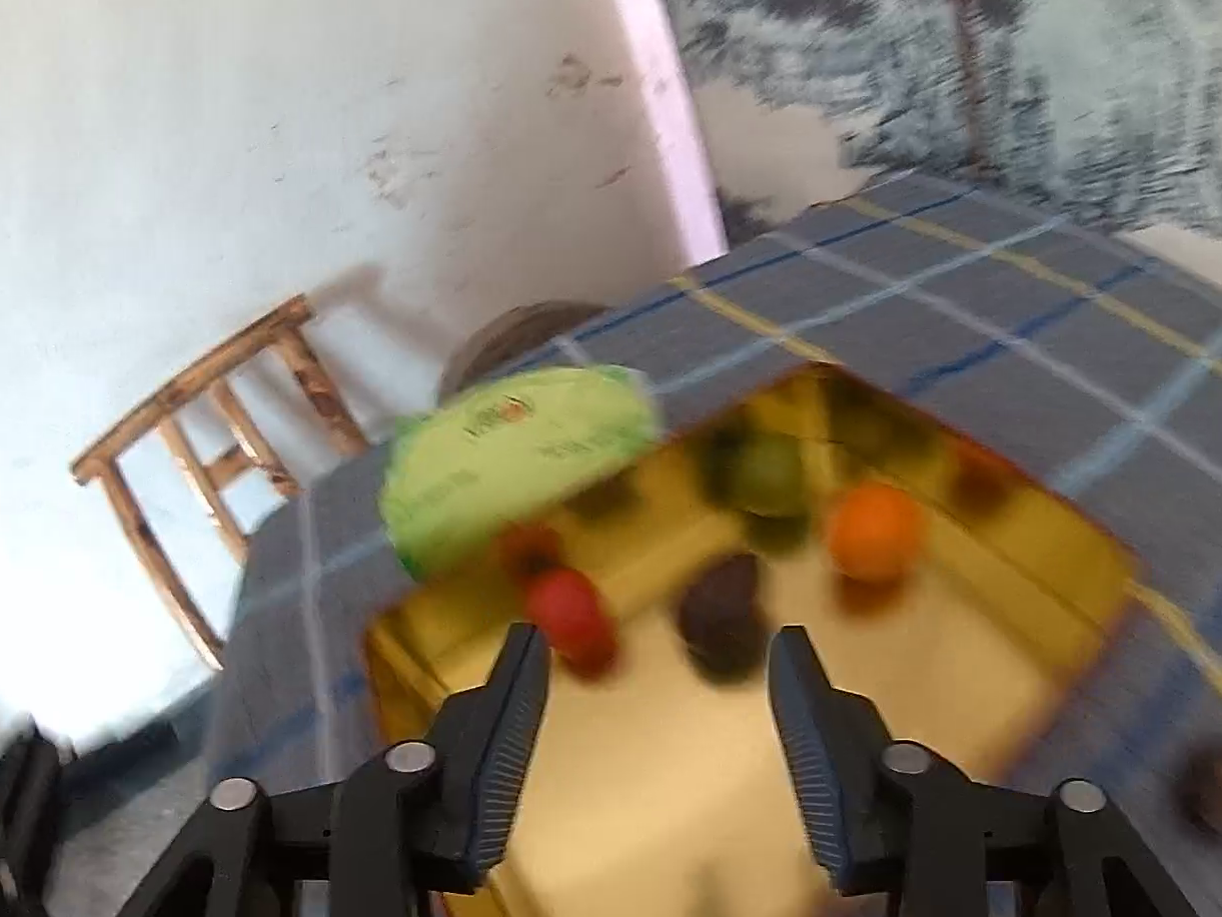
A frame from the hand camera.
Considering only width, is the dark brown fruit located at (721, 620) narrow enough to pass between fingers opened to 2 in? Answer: Yep.
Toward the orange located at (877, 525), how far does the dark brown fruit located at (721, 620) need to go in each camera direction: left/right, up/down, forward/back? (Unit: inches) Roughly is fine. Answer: 2 in right, then 1 in up, then 0 in forward.
